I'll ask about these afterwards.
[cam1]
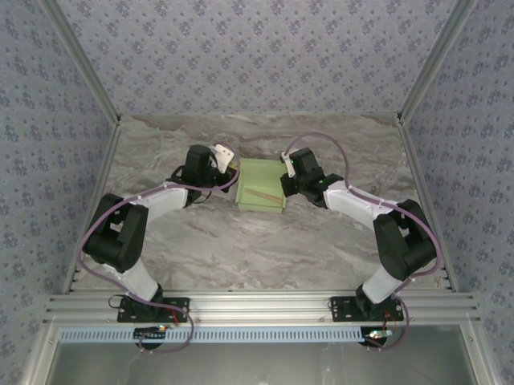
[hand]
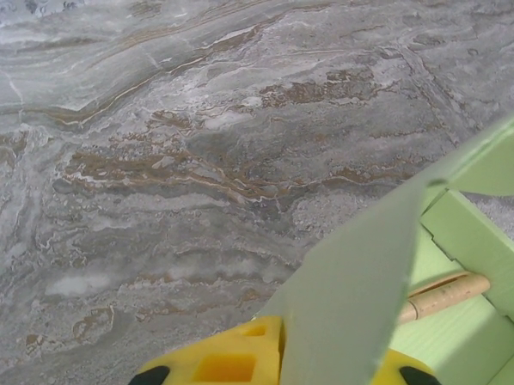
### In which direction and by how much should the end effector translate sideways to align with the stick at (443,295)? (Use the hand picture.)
9.8 centimeters right

